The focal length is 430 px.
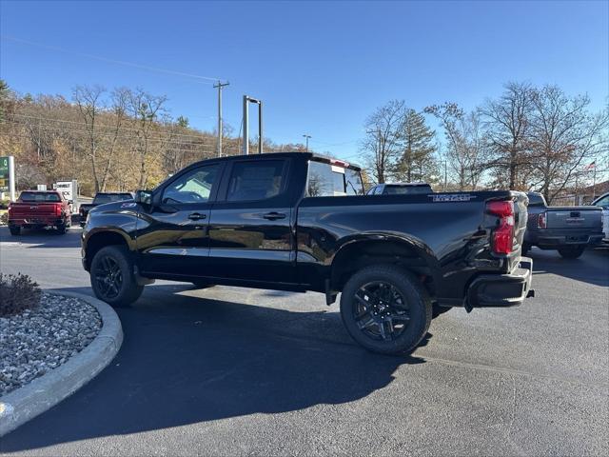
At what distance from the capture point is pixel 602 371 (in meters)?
3.96

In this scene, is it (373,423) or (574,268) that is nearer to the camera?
(373,423)

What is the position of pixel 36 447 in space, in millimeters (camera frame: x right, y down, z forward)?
(-1654, 1349, 2664)

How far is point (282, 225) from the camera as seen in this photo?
15.3 feet

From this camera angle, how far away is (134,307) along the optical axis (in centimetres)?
615

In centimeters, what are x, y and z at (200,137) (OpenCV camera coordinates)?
(-1624, -1417, 6725)

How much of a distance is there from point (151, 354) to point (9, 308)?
6.02 ft

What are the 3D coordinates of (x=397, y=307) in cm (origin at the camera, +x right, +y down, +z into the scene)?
(92, 79, 428)

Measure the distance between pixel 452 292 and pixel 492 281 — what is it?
364mm

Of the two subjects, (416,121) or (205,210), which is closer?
(205,210)

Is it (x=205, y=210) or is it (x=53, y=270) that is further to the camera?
(x=53, y=270)

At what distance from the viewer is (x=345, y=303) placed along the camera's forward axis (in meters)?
4.38

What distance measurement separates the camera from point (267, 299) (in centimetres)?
670

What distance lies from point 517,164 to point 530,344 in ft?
84.9

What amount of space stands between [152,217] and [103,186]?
1963 inches

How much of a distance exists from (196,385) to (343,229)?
1.96 meters

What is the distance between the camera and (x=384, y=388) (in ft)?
11.6

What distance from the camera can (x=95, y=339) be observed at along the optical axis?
421 cm

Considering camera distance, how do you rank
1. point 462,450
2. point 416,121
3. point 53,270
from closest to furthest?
1. point 462,450
2. point 53,270
3. point 416,121

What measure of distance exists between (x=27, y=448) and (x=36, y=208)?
1670cm

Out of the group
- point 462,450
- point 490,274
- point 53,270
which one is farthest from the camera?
point 53,270

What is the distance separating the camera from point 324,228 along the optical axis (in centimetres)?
441

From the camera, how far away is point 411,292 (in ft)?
13.4
